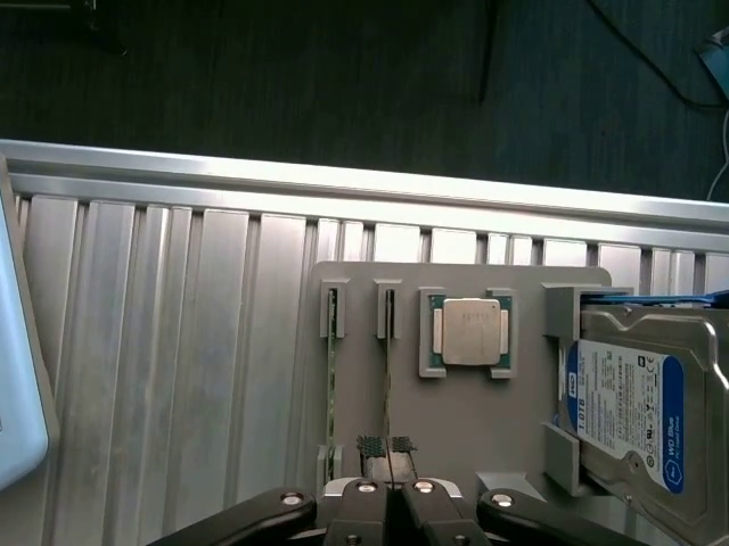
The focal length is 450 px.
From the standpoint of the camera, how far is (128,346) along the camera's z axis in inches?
12.03

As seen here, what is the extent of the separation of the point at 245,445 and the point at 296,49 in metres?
1.158

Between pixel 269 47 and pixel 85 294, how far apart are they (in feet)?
3.582

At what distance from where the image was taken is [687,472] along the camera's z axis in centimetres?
18.5

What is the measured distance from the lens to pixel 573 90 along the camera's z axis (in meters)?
1.235

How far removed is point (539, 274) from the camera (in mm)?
310

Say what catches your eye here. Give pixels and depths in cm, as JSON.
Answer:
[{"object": "grey holder", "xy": [480, 420], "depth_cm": 30.2}, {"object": "ribbed aluminium worktop", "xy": [172, 377], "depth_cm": 30.6}, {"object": "hard drive", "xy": [633, 415], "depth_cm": 21.8}, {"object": "CPU", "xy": [469, 332], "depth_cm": 29.0}, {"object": "ram", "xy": [388, 364], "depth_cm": 29.2}, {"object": "spare stick", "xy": [330, 377], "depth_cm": 28.2}]

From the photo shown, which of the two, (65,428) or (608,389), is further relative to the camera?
(65,428)

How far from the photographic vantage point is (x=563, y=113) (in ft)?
4.029

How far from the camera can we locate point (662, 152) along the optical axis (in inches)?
48.70

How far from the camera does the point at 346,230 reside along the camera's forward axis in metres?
0.315

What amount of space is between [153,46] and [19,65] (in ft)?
1.136

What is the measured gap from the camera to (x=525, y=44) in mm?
1235

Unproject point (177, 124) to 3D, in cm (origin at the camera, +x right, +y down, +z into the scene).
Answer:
(-48.8, -40.3, 116.6)

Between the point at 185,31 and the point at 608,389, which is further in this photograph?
the point at 185,31

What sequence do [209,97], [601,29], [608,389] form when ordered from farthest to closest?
[601,29] > [209,97] > [608,389]

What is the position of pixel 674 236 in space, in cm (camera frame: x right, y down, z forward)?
(22.6, -3.1, 32.2)

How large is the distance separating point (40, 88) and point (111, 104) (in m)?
0.188
